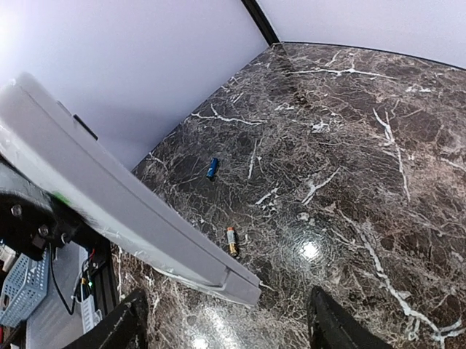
Q1. If the two were slid sideways, each keeping its distance from the camera, until they overlapped in the picture, which of the remote at [109, 196] or the pale tan battery at [231, 240] would be on top?
A1. the remote

Q2. Moving the bluish battery at [212, 168] and the remote at [109, 196] only sideways so that one eclipses the other as seen from the camera, which gets eclipsed, the bluish battery at [212, 168] or the remote at [109, 196]?
A2. the bluish battery

Q3. With columns numbered from the left edge, is the column shift that would bring the remote at [109, 196] to the centre positive or negative?
A3. positive

Q4. If you listed the objects in the order a Hebrew reader scans a line, which comes first, the pale tan battery at [231, 240] or the remote at [109, 196]?
A4. the pale tan battery

